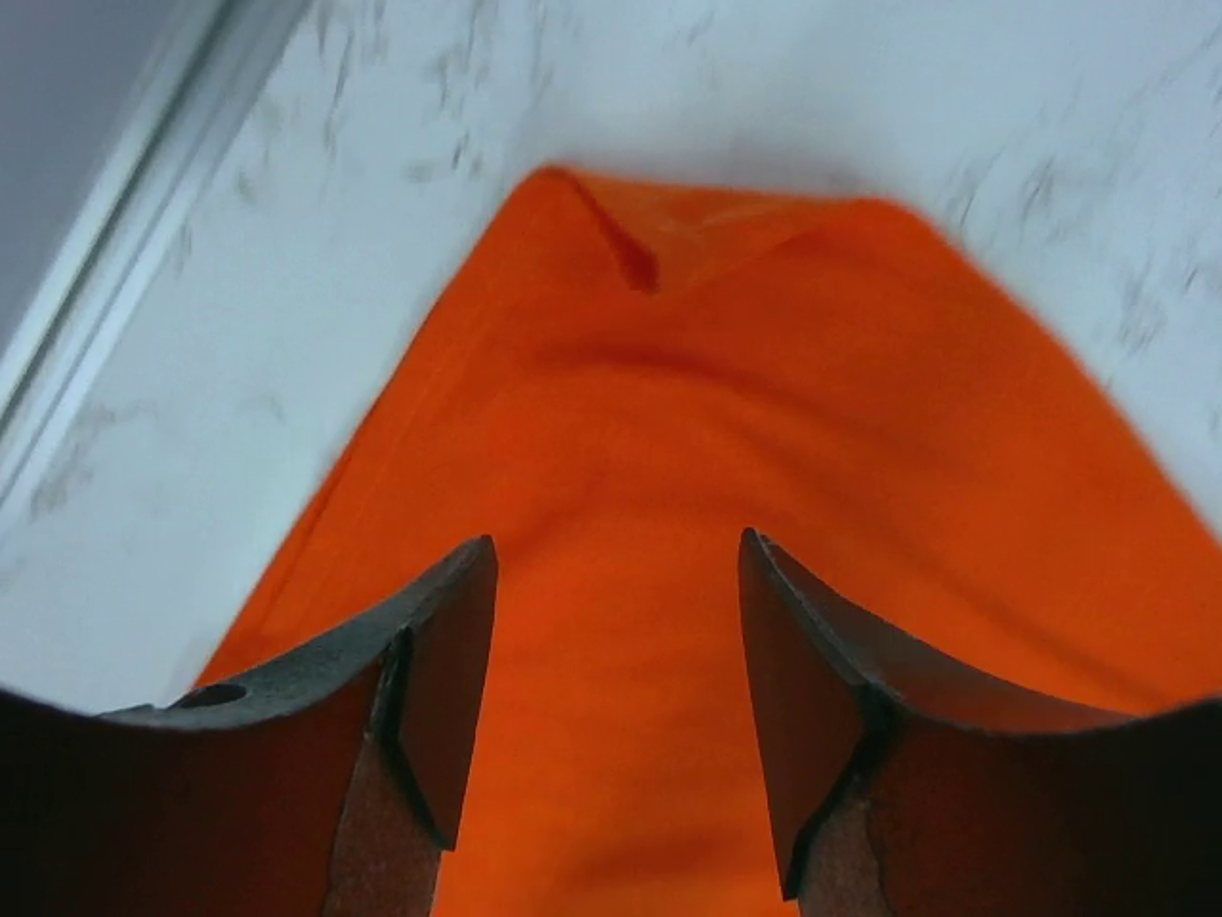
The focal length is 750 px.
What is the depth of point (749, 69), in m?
0.254
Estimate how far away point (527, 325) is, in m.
0.264
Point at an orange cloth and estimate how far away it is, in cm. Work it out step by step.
Location: (655, 371)
Opposite edges: (460, 842), (1007, 299)
Size in pixels = sqrt((1007 - 460)**2 + (842 - 299)**2) = 771 px
Physical size ~ 30.1 cm
Distance from the camera = focal length * physical size / size in pixels = 750 * 30.1 / 771 = 29.3 cm
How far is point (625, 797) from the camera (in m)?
0.305
